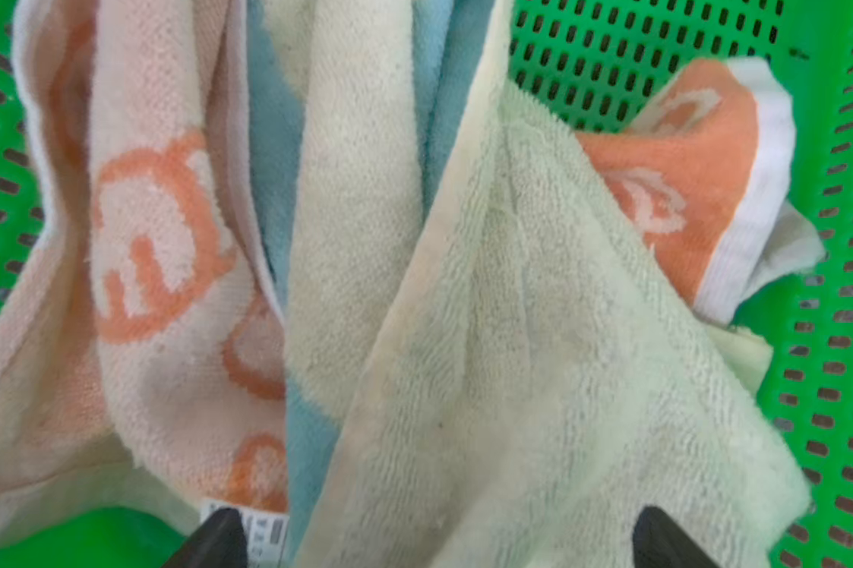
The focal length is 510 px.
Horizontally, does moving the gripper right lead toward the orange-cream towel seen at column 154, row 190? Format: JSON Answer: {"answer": false}
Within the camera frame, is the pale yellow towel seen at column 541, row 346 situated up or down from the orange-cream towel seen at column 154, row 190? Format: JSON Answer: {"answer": "down"}
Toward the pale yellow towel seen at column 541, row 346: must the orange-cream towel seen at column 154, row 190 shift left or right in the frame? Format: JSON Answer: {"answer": "right"}
